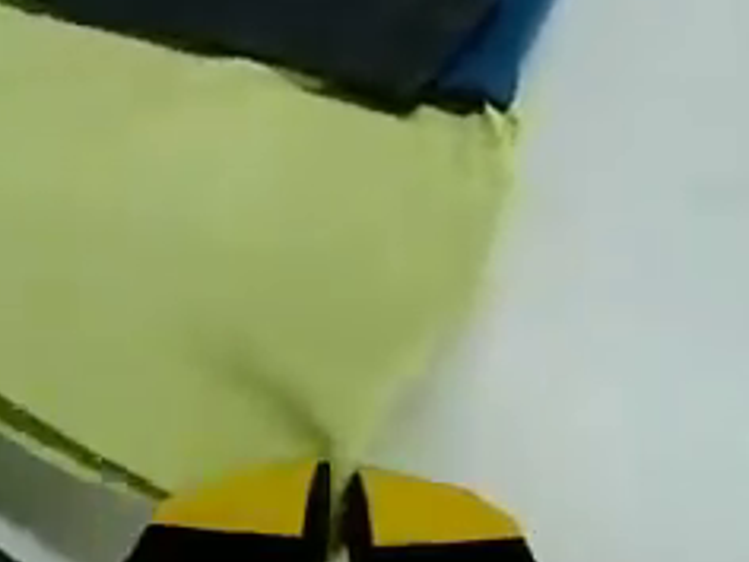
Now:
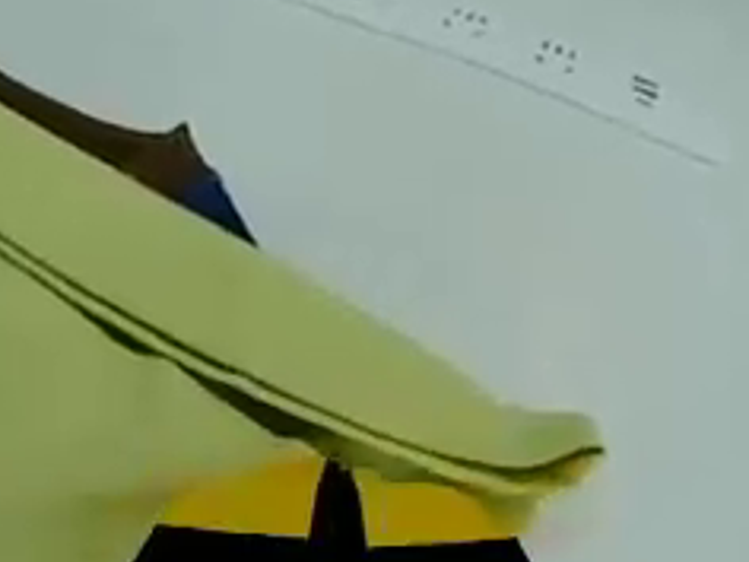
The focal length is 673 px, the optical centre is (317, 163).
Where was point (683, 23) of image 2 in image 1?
out of view
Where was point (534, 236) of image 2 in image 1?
out of view
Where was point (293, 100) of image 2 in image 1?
out of view
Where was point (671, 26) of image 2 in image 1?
out of view
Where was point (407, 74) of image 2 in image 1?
out of view
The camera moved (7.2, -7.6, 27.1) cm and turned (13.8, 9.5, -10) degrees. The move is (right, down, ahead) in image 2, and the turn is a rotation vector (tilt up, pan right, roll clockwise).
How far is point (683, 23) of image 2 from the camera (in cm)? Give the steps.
In image 1: out of view, so can't triangulate
Depth ≈ 33.2 cm
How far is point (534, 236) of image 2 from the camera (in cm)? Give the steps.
In image 1: out of view, so can't triangulate
Depth ≈ 18.6 cm
